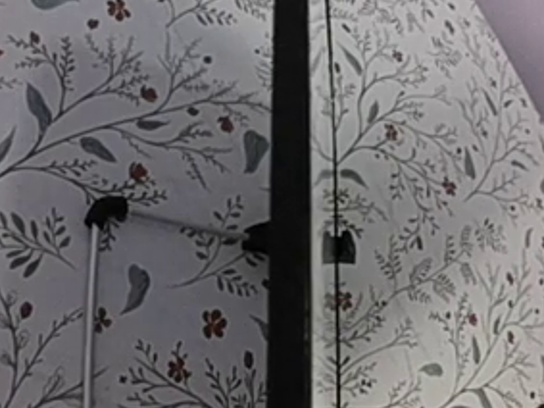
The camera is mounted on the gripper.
[request] Which is farther out, point (293, 91) or point (231, 108)?
[reply] I think point (231, 108).
[request] does point (323, 101) sit closer to the lens than point (122, 201) does
[reply] no
[request] Which of these is closer to the viewer: point (60, 274) or point (164, 93)?
[reply] point (60, 274)
